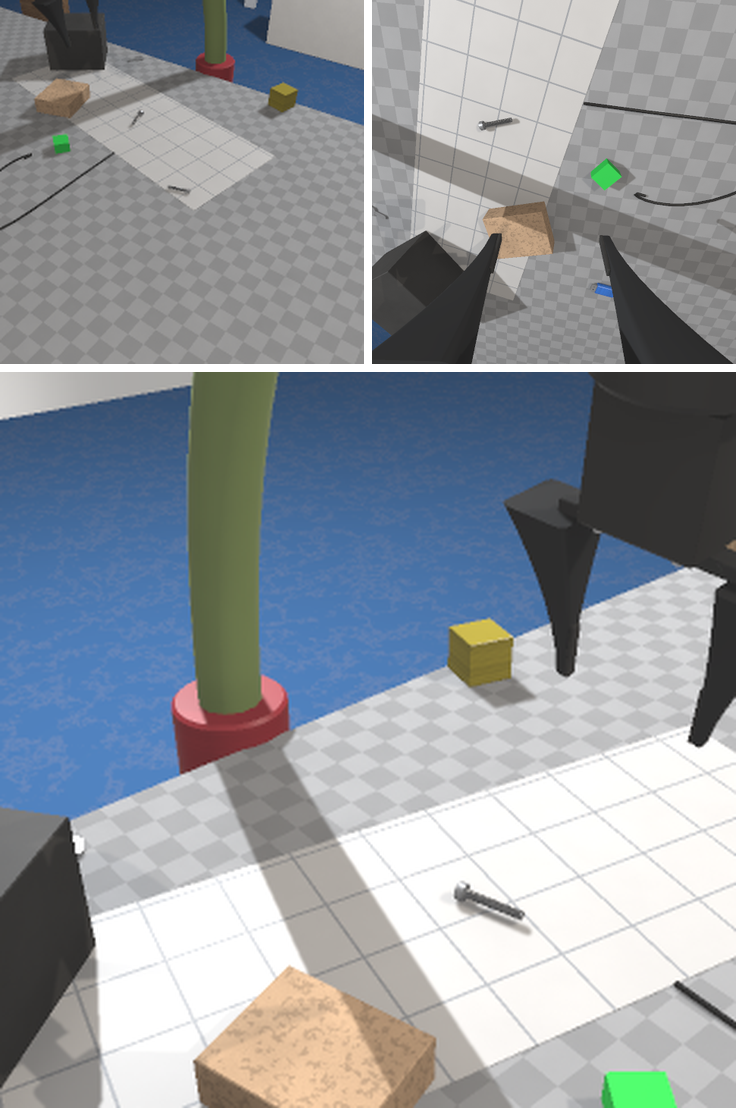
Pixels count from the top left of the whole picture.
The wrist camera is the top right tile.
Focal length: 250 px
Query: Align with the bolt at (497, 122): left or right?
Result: Left, no doubt.
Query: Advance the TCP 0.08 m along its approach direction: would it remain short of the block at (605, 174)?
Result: yes
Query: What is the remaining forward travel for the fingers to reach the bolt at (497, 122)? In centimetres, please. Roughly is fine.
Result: That'd be 19 cm.
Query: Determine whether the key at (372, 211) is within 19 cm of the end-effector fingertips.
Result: no
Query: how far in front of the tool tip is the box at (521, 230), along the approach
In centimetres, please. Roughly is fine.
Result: About 15 cm along the axis.
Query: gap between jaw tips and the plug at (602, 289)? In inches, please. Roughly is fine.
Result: My estimate: 12 in.
